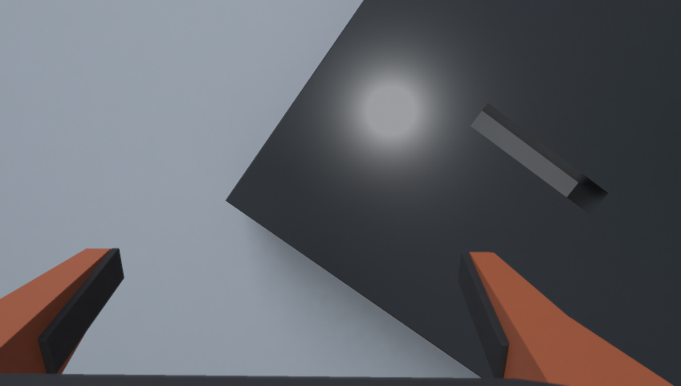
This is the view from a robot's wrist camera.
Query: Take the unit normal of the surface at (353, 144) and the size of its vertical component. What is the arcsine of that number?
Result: About 90°.
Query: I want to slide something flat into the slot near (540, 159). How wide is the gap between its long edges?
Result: About 1.0 centimeters.
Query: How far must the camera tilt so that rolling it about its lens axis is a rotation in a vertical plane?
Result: About 80°.
